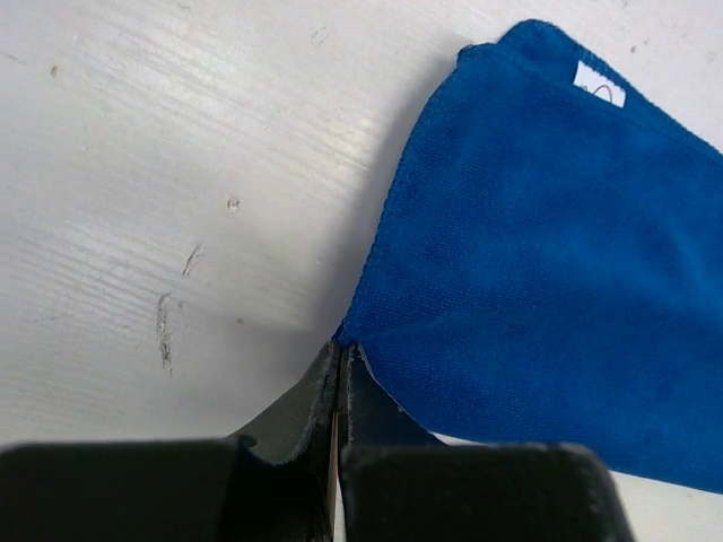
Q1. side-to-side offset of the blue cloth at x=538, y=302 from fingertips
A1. Right by 2.9 in.

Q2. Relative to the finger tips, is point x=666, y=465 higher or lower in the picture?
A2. Lower.

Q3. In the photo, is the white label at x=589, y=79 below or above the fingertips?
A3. Above.

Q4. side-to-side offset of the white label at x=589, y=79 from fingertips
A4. Right by 3.6 in.

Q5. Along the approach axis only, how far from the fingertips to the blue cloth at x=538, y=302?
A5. About 0.9 in.

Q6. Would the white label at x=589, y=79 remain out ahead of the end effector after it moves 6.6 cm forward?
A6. Yes.

